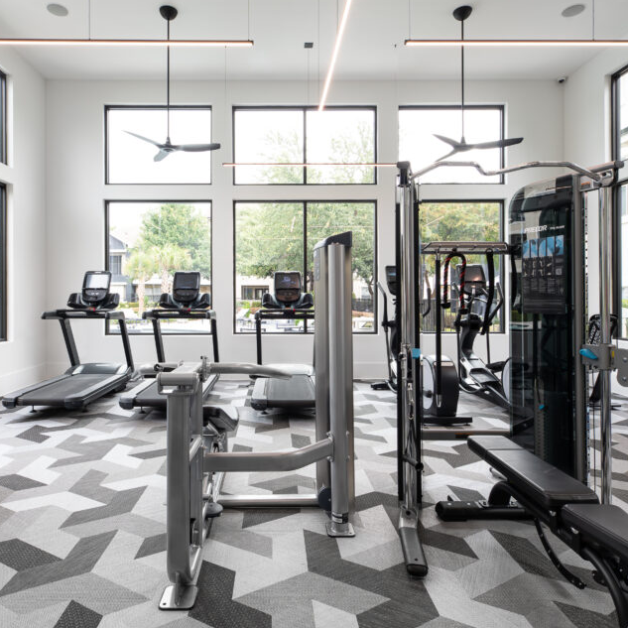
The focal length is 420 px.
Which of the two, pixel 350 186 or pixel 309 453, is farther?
pixel 350 186

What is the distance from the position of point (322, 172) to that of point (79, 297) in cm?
392

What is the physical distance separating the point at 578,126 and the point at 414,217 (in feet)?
18.8

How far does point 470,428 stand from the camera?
4.12 m

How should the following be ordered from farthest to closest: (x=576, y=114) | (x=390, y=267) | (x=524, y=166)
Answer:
(x=576, y=114), (x=390, y=267), (x=524, y=166)

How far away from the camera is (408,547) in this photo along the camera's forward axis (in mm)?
2005

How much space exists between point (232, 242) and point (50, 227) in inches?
109

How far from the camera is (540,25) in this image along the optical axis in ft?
17.3

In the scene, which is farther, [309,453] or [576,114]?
[576,114]

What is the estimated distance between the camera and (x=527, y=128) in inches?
263

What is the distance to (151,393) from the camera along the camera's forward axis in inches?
178

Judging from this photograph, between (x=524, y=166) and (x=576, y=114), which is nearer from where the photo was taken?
(x=524, y=166)

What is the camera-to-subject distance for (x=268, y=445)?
3601 mm

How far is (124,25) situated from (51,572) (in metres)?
5.84

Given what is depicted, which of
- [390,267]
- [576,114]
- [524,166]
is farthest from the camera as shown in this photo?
[576,114]

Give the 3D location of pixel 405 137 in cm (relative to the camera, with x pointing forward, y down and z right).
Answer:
(677, -281, 144)

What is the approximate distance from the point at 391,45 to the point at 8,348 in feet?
20.9

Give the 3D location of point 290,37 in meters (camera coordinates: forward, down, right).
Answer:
(5.41, -3.54, -0.31)

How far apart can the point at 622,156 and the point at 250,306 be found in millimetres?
5488

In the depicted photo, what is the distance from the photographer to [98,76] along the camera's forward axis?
630cm

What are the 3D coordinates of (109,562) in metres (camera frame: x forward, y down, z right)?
(1.95, 1.15, -0.95)

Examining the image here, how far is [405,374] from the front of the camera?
222 centimetres

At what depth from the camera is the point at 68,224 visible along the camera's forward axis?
6386mm
